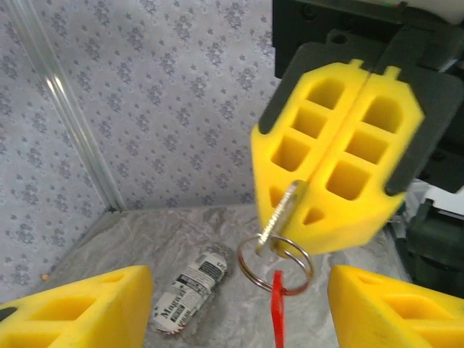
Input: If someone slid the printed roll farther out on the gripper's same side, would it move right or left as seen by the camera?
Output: left
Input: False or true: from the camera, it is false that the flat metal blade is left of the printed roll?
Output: true
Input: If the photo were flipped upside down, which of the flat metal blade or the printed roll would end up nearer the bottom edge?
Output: the flat metal blade
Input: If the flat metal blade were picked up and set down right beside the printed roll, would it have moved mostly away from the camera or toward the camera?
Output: away from the camera
